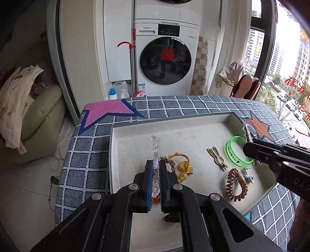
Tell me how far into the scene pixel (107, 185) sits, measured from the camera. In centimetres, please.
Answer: Roughly 16.9 centimetres
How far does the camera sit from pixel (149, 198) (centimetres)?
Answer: Roughly 7.2 centimetres
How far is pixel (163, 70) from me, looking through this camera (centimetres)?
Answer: Roughly 103.0 centimetres
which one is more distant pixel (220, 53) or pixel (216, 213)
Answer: Pixel (220, 53)
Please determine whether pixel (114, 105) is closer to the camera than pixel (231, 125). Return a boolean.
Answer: False
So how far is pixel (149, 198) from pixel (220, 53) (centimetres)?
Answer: Roughly 129.3 centimetres
